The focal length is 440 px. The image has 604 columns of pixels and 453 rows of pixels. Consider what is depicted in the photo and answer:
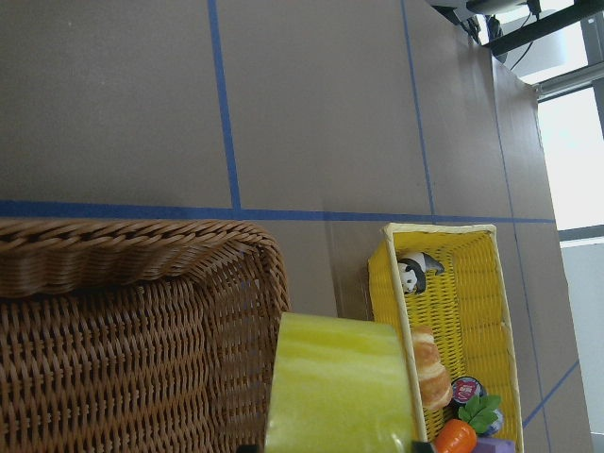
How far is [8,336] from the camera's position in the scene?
24.5 cm

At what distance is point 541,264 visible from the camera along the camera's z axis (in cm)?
109.7

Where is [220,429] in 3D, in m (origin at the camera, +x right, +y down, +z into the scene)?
(-0.061, 0.151, 0.328)

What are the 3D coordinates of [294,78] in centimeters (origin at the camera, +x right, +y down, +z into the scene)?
(-0.8, -16.5, 48.4)

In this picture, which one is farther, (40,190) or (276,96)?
(276,96)

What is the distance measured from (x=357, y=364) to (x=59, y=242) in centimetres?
16.2

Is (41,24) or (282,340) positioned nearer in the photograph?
(282,340)

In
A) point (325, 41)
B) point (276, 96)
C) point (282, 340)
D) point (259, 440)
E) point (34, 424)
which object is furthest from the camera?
point (325, 41)

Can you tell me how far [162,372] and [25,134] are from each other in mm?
181

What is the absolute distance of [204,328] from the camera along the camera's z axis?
33.6cm

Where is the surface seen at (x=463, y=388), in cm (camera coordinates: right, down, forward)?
(22.1, 21.9, 59.8)

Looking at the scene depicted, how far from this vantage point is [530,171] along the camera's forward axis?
114.9cm

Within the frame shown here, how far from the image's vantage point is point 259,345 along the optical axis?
323 millimetres

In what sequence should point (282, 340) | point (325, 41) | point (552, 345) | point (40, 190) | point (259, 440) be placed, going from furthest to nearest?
1. point (552, 345)
2. point (325, 41)
3. point (259, 440)
4. point (40, 190)
5. point (282, 340)

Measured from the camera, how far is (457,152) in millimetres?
797

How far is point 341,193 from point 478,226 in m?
0.230

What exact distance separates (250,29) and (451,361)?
52.1 centimetres

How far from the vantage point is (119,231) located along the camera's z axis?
242 millimetres

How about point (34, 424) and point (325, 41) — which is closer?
point (34, 424)

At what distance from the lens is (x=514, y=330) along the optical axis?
2.896 ft

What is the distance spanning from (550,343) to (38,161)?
3.748ft

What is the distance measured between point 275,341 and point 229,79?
0.246 m

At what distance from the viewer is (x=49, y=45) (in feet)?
0.970
